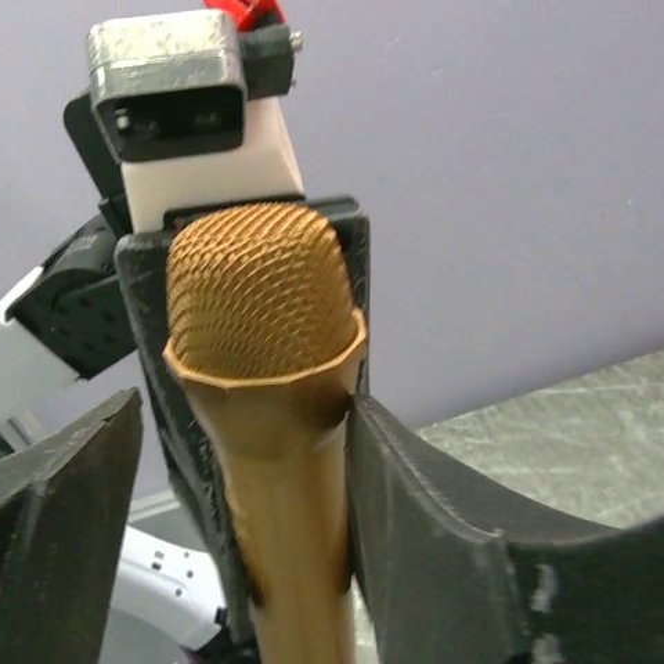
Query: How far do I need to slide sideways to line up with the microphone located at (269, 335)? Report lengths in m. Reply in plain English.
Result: Should be 0.007 m to the right.
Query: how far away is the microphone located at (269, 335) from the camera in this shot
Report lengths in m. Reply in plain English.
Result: Around 0.130 m.
